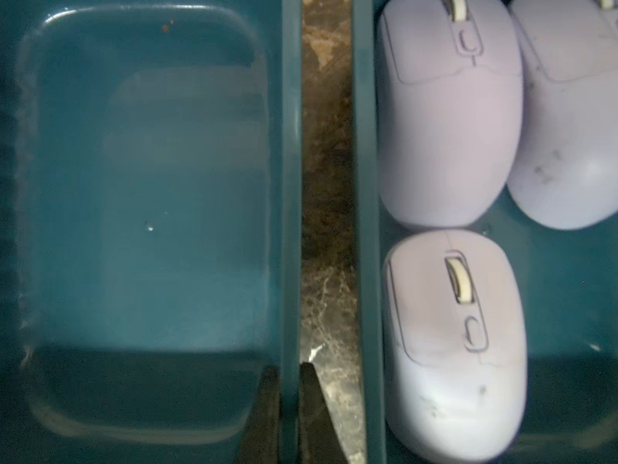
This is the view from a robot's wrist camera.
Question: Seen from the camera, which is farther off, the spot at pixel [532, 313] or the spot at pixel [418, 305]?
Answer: the spot at pixel [532, 313]

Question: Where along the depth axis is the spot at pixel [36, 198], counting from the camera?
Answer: 0.132 m

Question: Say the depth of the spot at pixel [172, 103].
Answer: 0.135 m

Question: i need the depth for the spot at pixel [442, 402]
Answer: 0.113 m

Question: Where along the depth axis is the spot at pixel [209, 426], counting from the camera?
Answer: 0.140 m

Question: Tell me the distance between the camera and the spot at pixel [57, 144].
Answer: 0.132 m

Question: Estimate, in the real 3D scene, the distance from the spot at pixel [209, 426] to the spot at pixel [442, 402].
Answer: 0.118 m

